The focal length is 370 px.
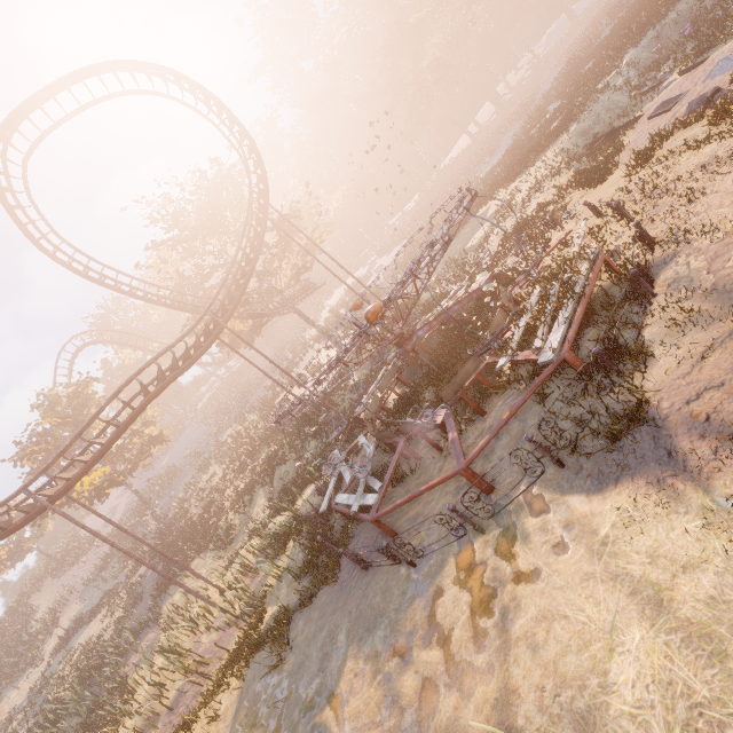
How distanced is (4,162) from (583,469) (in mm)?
27817

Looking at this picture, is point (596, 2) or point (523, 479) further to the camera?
point (596, 2)

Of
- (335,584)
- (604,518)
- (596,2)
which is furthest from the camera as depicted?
(596,2)

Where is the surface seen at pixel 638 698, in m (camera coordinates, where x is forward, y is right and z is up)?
(3.79, 2.81, -3.42)

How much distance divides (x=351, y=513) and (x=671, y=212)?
1097cm

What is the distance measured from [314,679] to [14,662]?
45.5m

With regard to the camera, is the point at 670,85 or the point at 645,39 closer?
the point at 670,85

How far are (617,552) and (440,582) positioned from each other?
3564 millimetres

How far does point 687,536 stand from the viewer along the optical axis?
429 cm

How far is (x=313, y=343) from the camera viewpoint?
45.4 m

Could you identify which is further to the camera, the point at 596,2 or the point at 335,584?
the point at 596,2

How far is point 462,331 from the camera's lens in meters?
13.9

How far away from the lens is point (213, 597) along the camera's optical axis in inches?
719

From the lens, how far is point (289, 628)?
10.7 m

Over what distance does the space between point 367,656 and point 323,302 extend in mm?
58736

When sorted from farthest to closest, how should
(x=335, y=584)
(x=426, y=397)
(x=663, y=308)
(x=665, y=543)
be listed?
(x=426, y=397) → (x=335, y=584) → (x=663, y=308) → (x=665, y=543)

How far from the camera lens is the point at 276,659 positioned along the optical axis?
1002cm

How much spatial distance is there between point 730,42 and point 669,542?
18911mm

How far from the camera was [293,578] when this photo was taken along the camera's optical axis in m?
13.8

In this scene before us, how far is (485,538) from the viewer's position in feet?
23.2

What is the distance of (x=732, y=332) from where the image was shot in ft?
18.1

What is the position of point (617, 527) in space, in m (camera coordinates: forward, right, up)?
(5.11, 3.50, -2.24)

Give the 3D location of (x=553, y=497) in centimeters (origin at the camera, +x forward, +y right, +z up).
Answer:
(643, 329, -230)
